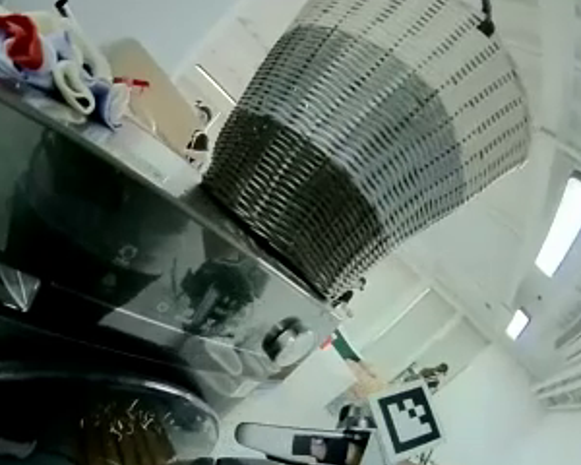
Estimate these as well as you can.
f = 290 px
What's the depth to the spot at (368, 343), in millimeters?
5483 mm
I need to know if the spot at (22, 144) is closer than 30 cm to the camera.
yes
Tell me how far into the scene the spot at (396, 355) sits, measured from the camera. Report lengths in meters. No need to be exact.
5.06 m
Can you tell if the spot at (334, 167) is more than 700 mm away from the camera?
no
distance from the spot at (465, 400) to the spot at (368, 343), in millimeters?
2030 mm
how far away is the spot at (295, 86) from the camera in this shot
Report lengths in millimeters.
398 mm
